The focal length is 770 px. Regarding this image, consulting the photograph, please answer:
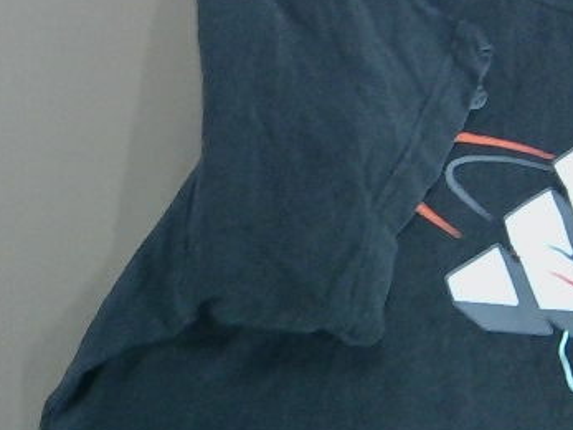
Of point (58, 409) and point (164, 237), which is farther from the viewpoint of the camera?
point (164, 237)

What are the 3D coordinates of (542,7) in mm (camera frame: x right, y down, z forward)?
(147, -119, 448)

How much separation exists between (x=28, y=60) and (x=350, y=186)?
0.505ft

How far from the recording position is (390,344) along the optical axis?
1.173ft

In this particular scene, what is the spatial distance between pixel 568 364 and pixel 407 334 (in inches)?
3.53

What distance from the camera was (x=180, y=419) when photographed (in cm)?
31.8

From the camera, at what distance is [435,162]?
1.270 feet

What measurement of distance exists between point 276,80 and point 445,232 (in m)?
0.113

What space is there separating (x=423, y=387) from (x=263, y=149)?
13.1 cm

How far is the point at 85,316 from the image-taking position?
0.987 feet

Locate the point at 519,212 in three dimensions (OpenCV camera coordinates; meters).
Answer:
(0.120, -0.001, 0.403)

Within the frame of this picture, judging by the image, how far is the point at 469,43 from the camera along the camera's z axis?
1.369 ft

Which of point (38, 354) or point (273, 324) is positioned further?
point (273, 324)

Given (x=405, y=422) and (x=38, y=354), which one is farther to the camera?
(x=405, y=422)

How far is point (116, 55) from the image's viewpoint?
0.344m

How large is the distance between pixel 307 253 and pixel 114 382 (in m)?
0.098

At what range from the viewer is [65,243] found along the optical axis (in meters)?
0.307

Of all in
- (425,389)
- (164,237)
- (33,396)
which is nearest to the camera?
(33,396)

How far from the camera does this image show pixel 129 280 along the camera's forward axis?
1.024 ft

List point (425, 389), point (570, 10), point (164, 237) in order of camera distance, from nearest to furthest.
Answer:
1. point (164, 237)
2. point (425, 389)
3. point (570, 10)

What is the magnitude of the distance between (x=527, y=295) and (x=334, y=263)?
4.40 inches

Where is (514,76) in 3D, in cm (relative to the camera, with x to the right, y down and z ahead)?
(12.5, -7.6, 42.7)

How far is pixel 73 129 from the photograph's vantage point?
1.065 feet
